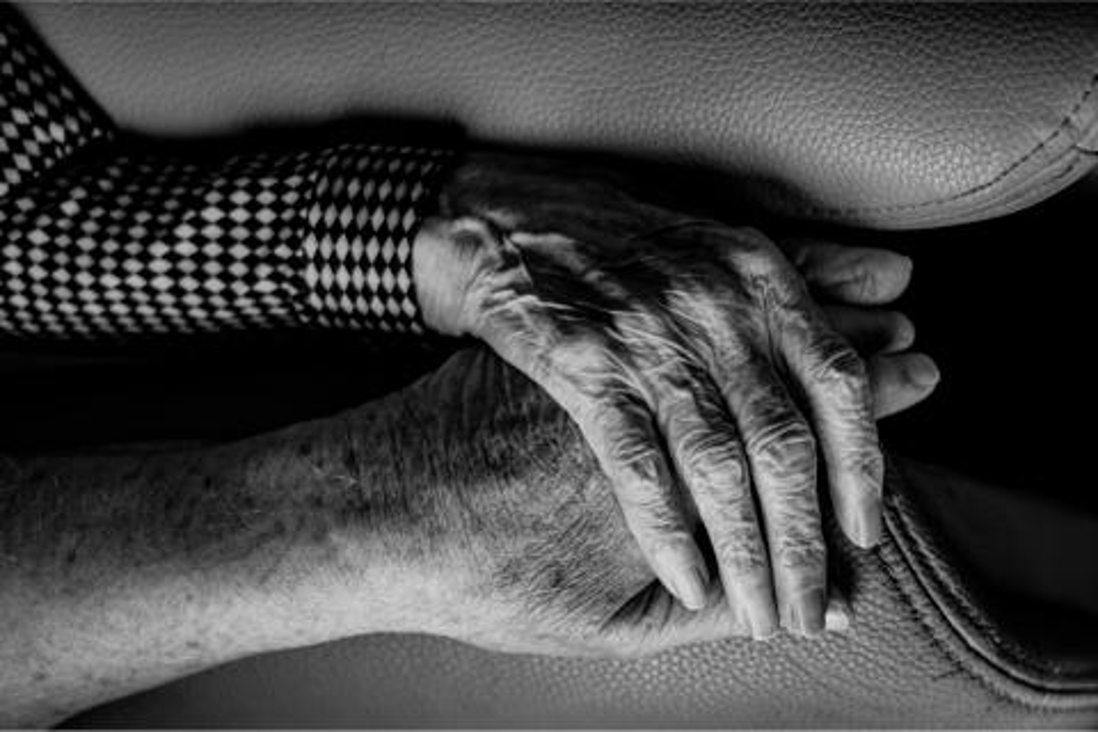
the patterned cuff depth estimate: 0.48 m.
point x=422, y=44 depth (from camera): 0.48 m.
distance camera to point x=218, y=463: 0.47 m.
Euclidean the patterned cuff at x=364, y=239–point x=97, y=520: 0.12 m.
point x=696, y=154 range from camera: 0.46 m.
